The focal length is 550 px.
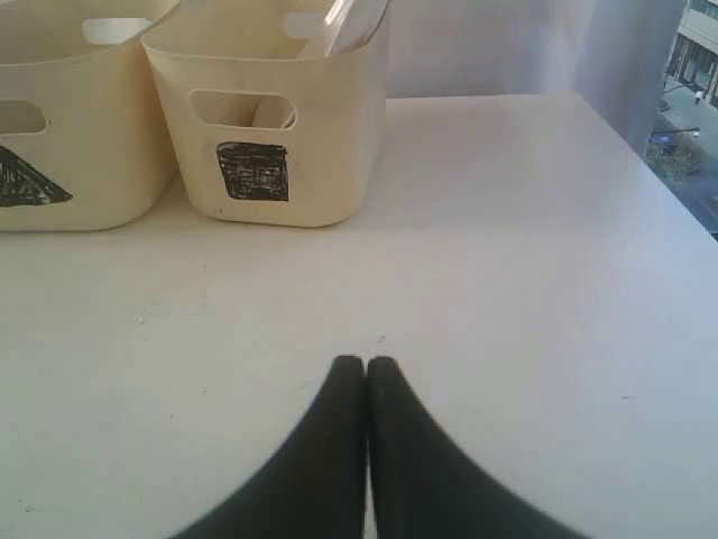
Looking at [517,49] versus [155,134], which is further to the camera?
[517,49]

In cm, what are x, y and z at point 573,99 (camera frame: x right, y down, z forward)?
(26.8, -18.3, 69.3)

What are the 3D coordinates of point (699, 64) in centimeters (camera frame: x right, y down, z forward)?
(131.3, -69.9, 214.8)

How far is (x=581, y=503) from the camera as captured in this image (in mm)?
274

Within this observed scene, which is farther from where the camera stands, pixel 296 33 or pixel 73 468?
pixel 296 33

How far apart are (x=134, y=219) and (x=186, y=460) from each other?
10.00 inches

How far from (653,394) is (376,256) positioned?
0.688 ft

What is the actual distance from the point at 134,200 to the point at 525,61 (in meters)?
0.53

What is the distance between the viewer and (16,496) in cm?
28.2

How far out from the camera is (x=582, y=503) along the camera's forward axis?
0.27 metres

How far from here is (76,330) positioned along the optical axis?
379 millimetres

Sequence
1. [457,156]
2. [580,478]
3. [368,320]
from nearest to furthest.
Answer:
[580,478] < [368,320] < [457,156]

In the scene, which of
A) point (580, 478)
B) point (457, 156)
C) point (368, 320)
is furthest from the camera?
point (457, 156)

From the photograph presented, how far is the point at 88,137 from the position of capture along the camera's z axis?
0.42 meters

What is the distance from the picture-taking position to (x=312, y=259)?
17.26 inches

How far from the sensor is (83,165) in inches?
17.06

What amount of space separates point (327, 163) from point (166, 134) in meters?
0.16

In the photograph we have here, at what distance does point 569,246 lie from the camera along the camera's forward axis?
0.45 meters

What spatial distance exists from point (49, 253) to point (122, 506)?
25.2cm

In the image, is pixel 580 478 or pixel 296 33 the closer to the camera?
pixel 580 478

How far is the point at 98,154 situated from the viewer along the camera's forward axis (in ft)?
1.42

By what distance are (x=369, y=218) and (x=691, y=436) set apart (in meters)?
0.28

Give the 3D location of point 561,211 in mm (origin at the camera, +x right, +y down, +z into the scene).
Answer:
(178, -30, 488)
